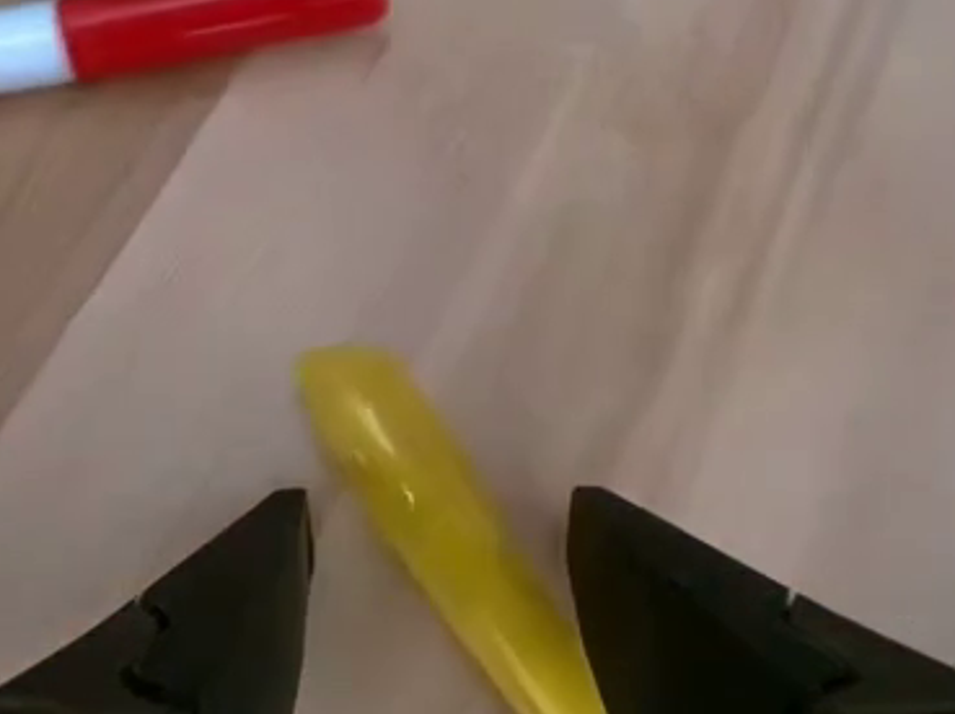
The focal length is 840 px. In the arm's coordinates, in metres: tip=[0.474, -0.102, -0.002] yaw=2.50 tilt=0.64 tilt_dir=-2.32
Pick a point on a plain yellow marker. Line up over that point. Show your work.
Plain yellow marker: pixel (459, 557)
Going straight down, the gripper lands at: (449, 522)
Error right in the picture ≈ 0.001 m
Error up in the picture ≈ -0.004 m
Picture right, in the arm's axes = (cos(yaw), sin(yaw)) = (cos(2.50), sin(2.50)) = (-0.801, 0.598)
Picture up, in the arm's axes = (-sin(yaw), cos(yaw)) = (-0.598, -0.801)
Move = error right · picture right + error up · picture up = 0.001 · (-0.801, 0.598) + (-0.004) · (-0.598, -0.801) = (0.002, 0.004) m
Goal = tip + move = (0.474, -0.102) + (0.002, 0.004) = (0.476, -0.098) m
Distance to move = √(0.002² + 0.004²) = 0.004 m
Lined up before moving (within 0.02 m)? 0.004 < 0.02, so yes
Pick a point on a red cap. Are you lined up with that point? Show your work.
Red cap: pixel (223, 16)
Going straight down, the gripper lands at: (449, 522)
Error right in the picture ≈ -0.031 m
Error up in the picture ≈ 0.069 m
Picture right, in the arm's axes = (cos(yaw), sin(yaw)) = (cos(2.50), sin(2.50)) = (-0.801, 0.598)
Picture up, in the arm's axes = (-sin(yaw), cos(yaw)) = (-0.598, -0.801)
Move = error right · picture right + error up · picture up = -0.031 · (-0.801, 0.598) + 0.069 · (-0.598, -0.801) = (-0.016, -0.074) m
Goal = tip + move = (0.474, -0.102) + (-0.016, -0.074) = (0.458, -0.176) m
Distance to move = √((-0.016)² + (-0.074)²) = 0.076 m
Lined up (within 0.02 m)? 0.076 ≥ 0.02, so no
